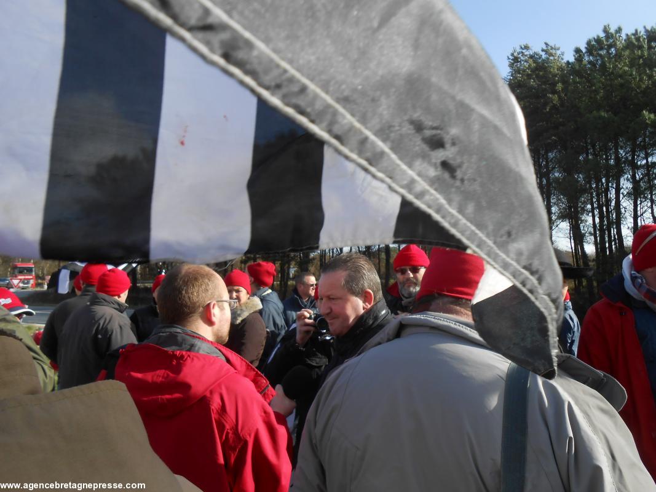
**What's the z-distance of the red knit hat near (451, 274) from the camera? Reply in plain English.**
I'd estimate 2.18 m.

**Where along the depth axis is point (470, 191), counting from the camera? Reply in plain English.**
About 1.28 m.

**Find the depth of point (395, 95). Reply in plain English.**
Somewhere near 1.23 m.

**How far away from the viewer does point (185, 317) sit? Reply in plain English.**
Point (185, 317) sits about 2.62 m away.

**In this picture, how far from the camera is point (195, 325)? Reply in plain English.**
The depth is 2.62 m.

**Point (185, 317) and the red knit hat near (451, 274): distance? Reply in plain English.**
It comes to 0.99 m.

